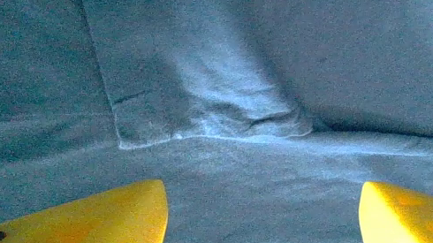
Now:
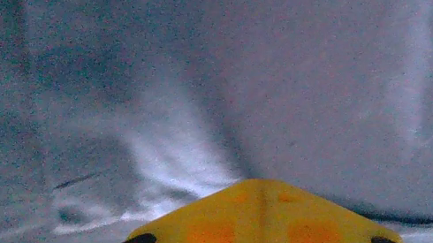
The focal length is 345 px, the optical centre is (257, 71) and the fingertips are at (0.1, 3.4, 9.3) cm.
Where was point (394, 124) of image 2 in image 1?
[422, 35]
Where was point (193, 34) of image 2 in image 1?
out of view
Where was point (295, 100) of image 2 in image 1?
[321, 15]
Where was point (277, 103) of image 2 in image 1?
[303, 18]
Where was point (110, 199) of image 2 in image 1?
[162, 116]
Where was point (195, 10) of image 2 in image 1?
out of view
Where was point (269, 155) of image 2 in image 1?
[301, 70]
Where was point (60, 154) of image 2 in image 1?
[115, 73]
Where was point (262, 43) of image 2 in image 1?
out of view
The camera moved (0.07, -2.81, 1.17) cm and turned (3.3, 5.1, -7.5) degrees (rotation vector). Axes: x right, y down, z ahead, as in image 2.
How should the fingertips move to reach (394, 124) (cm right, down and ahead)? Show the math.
Same point in image 1: (422, 35)
Lens distortion: small
With the camera's turn undone = (422, 35) rotated by (-3.3, -5.1, 7.5) degrees = (387, 75)
Shift in y = 75 - 124 = -49 px
Pixels from centre = 75 - 71 = 4 px
Depth = (focal length * move down - pixels from centre * move ahead) / shift = (345 * (-2.81) - 4 * 1.17) / (-49) = (-969.45 - 4.68) / (-49) = -974.13 / (-49) = 19.9 cm
Right of the camera = (x - centre x) * depth / focal length = (394 - 257) * 19.9 / 345 = 7.9 cm
Down from the camera = (y - centre y) * depth / focal length = (124 - 71) * 19.9 / 345 = 3.1 cm
From the fingertips = (right, down, depth) - fingertips = (7.9, 3.1, 19.9) - (0.1, 3.4, 9.3) = (7.8, -0.3, 10.6) cm
Would closing now pinch that exact spot? no
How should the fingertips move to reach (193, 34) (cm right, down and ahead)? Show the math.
Same point in image 1: out of view, so can't triangulate
Depth by eye: about 12.4 cm
Right of the camera = (x - centre x) * depth / focal length = (193 - 257) * 12.4 / 345 = -2.3 cm
Down from the camera = (y - centre y) * depth / focal length = (34 - 71) * 12.4 / 345 = -1.3 cm
From the fingertips = (right, down, depth) - fingertips = (-2.3, -1.3, 12.4) - (0.1, 3.4, 9.3) = (-2.4, -4.7, 3.1) cm
Would closing now pinch that exact spot? no
